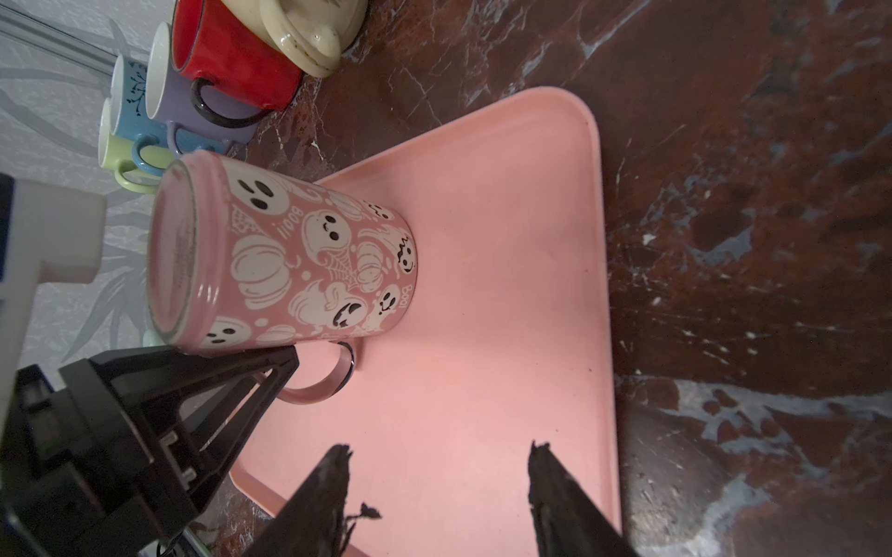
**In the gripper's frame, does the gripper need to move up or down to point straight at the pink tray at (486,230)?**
Up

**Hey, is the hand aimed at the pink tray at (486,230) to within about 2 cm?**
No

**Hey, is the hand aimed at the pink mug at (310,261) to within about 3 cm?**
No

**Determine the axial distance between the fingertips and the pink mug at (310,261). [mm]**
71 mm

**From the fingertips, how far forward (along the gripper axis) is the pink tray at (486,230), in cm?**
10.7 cm

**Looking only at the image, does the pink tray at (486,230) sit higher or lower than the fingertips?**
Higher

